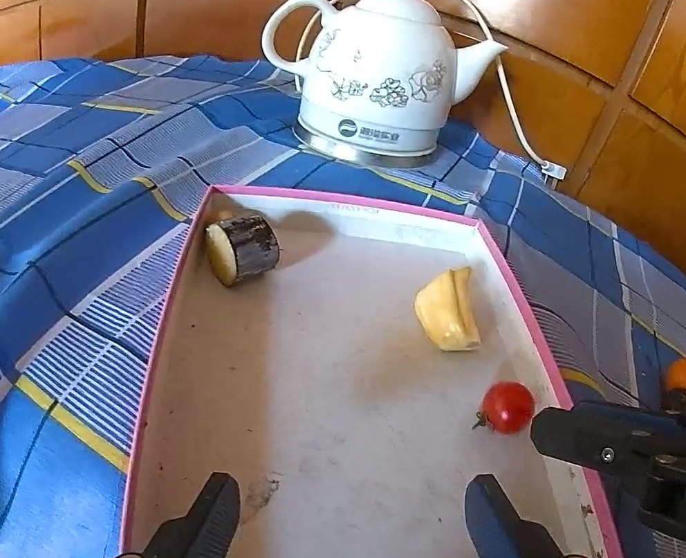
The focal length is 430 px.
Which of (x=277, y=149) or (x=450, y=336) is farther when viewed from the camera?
(x=277, y=149)

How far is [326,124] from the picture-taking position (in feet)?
1.296

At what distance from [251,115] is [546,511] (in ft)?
1.489

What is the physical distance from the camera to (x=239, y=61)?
61.9 cm

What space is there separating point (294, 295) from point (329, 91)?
0.231m

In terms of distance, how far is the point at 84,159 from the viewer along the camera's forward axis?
1.001ft

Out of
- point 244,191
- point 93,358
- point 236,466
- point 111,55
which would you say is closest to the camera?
point 236,466

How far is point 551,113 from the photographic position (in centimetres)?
48.1

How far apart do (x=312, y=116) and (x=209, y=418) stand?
1.059ft

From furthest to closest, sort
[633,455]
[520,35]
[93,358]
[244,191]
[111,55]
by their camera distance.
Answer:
[111,55] → [520,35] → [244,191] → [93,358] → [633,455]

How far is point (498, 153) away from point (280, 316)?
43.7 cm

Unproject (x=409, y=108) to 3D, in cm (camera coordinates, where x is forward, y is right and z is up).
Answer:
(36.9, 5.9, 16.0)

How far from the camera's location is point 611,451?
0.352ft

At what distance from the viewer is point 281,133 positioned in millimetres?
427

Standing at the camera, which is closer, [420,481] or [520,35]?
[420,481]

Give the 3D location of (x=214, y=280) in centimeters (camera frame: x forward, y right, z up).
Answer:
(23.5, -7.3, 0.1)

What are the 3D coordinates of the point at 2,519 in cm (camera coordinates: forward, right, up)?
(12.1, -15.6, -9.6)

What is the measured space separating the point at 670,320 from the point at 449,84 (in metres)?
0.322

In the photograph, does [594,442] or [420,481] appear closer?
[594,442]

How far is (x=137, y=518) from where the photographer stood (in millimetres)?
114

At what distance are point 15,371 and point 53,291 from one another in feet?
0.164

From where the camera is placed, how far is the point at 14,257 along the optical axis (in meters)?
0.228

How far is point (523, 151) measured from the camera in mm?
525
